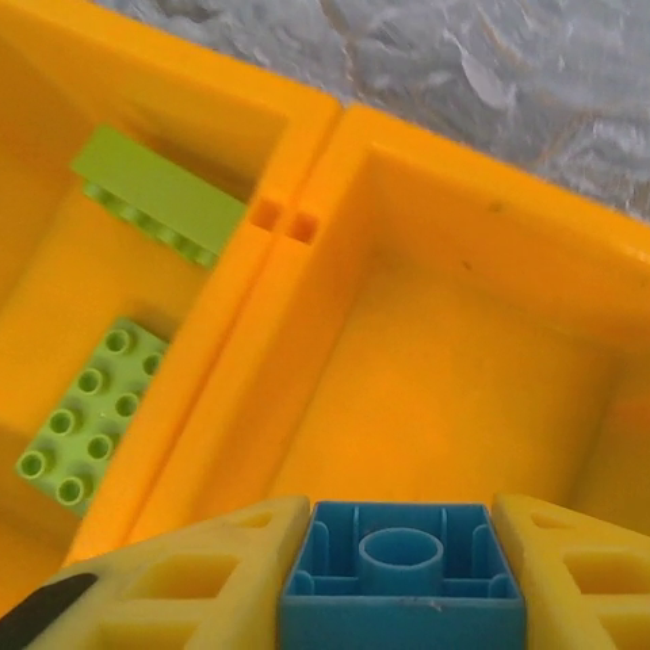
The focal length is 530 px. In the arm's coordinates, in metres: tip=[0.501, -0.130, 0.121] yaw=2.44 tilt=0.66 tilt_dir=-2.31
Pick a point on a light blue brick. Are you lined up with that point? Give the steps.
Light blue brick: pixel (400, 549)
Where the gripper would land, going straight down: (400, 525)
Error right in the image ≈ 0.001 m
Error up in the image ≈ -0.002 m
Image right, in the arm's axes = (cos(yaw), sin(yaw)) = (cos(2.44), sin(2.44)) = (-0.764, 0.645)
Image up, in the arm's axes = (-sin(yaw), cos(yaw)) = (-0.645, -0.764)
Move = error right · image right + error up · image up = 0.001 · (-0.764, 0.645) + (-0.002) · (-0.645, -0.764) = (0.001, 0.002) m
Target = tip + move = (0.501, -0.130) + (0.001, 0.002) = (0.502, -0.128) m
Length of the move = √(0.001² + 0.002²) = 0.002 m
Lined up (within 0.02 m)? 0.002 < 0.02, so yes
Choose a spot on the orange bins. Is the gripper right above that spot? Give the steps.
Orange bins: pixel (549, 203)
Where the gripper would land, going straight down: (400, 525)
Error right in the image ≈ 0.036 m
Error up in the image ≈ 0.069 m
Image right, in the arm's axes = (cos(yaw), sin(yaw)) = (cos(2.44), sin(2.44)) = (-0.764, 0.645)
Image up, in the arm's axes = (-sin(yaw), cos(yaw)) = (-0.645, -0.764)
Move = error right · image right + error up · image up = 0.036 · (-0.764, 0.645) + 0.069 · (-0.645, -0.764) = (-0.072, -0.029) m
Target = tip + move = (0.501, -0.130) + (-0.072, -0.029) = (0.429, -0.159) m
Length of the move = √((-0.072)² + (-0.029)²) = 0.078 m
Lined up (within 0.02 m)? 0.078 ≥ 0.02, so no
